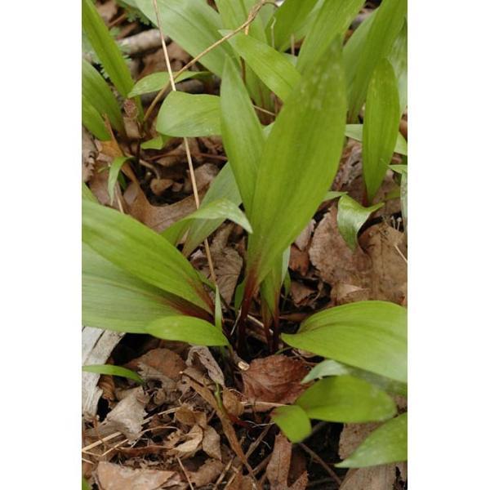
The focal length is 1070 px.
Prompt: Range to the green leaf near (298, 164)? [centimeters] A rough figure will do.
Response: Looking through the camera, the green leaf near (298, 164) is about 72 cm away.

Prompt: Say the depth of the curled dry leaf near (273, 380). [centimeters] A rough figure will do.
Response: Relative to the camera, the curled dry leaf near (273, 380) sits at a depth of 80 cm.

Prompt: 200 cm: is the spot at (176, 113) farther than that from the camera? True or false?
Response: false

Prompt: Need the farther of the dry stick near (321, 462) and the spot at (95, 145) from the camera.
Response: Between the dry stick near (321, 462) and the spot at (95, 145), the object deeper in the scene is the spot at (95, 145).

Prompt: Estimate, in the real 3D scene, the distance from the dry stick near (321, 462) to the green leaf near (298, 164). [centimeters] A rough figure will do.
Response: The dry stick near (321, 462) and the green leaf near (298, 164) sit about 23 cm from each other.

